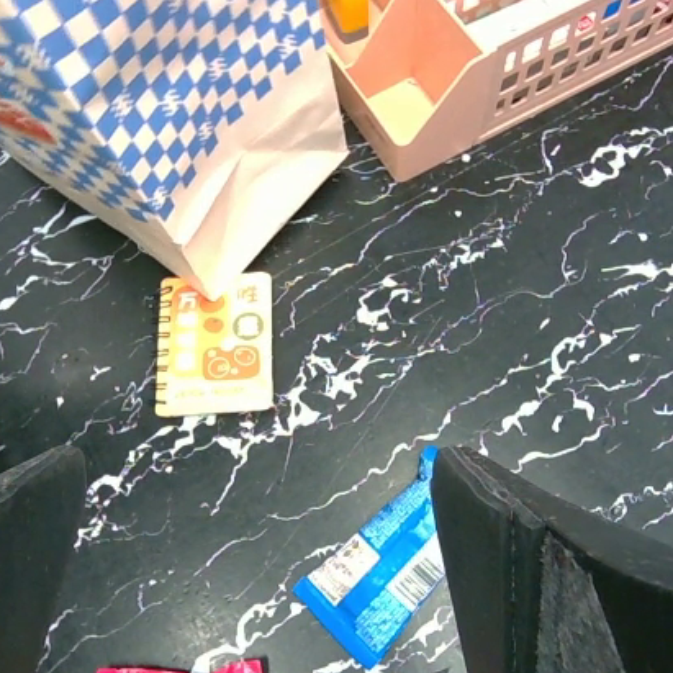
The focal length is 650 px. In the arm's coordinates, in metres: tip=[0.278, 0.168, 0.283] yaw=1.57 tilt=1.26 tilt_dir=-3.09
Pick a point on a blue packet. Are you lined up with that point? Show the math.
Blue packet: at (364, 593)
Going straight down, the gripper lands at: (334, 568)
Gap right in the image ≈ 0.017 m
Gap up in the image ≈ -0.015 m
Image right, in the arm's axes = (cos(yaw), sin(yaw)) = (cos(1.57), sin(1.57)) = (0.001, 1.000)
Image up, in the arm's axes = (-sin(yaw), cos(yaw)) = (-1.000, 0.001)
Move = gap right × image right + gap up × image up = 0.017 × (0.001, 1.000) + (-0.015) × (-1.000, 0.001) = (0.015, 0.017) m
New position = tip + move = (0.278, 0.168) + (0.015, 0.017) = (0.293, 0.185) m
Length of the move = √(0.015² + 0.017²) = 0.023 m
Lined up (within 0.02 m)? 0.023 ≥ 0.02, so no
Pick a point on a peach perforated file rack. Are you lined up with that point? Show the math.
Peach perforated file rack: at (429, 85)
Going straight down, the gripper lands at: (334, 568)
Gap right in the image ≈ 0.084 m
Gap up in the image ≈ 0.352 m
Image right, in the arm's axes = (cos(yaw), sin(yaw)) = (cos(1.57), sin(1.57)) = (0.001, 1.000)
Image up, in the arm's axes = (-sin(yaw), cos(yaw)) = (-1.000, 0.001)
Move = gap right × image right + gap up × image up = 0.084 × (0.001, 1.000) + 0.352 × (-1.000, 0.001) = (-0.352, 0.084) m
New position = tip + move = (0.278, 0.168) + (-0.352, 0.084) = (-0.074, 0.252) m
Length of the move = √((-0.352)² + 0.084²) = 0.362 m
Lined up (within 0.02 m)? 0.362 ≥ 0.02, so no
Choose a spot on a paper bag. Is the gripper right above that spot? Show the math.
Paper bag: at (174, 108)
Going straight down, the gripper lands at: (334, 568)
Gap right in the image ≈ -0.064 m
Gap up in the image ≈ 0.208 m
Image right, in the arm's axes = (cos(yaw), sin(yaw)) = (cos(1.57), sin(1.57)) = (0.001, 1.000)
Image up, in the arm's axes = (-sin(yaw), cos(yaw)) = (-1.000, 0.001)
Move = gap right × image right + gap up × image up = -0.064 × (0.001, 1.000) + 0.208 × (-1.000, 0.001) = (-0.208, -0.064) m
New position = tip + move = (0.278, 0.168) + (-0.208, -0.064) = (0.070, 0.104) m
Length of the move = √((-0.208)² + (-0.064)²) = 0.218 m
Lined up (within 0.02 m)? 0.218 ≥ 0.02, so no
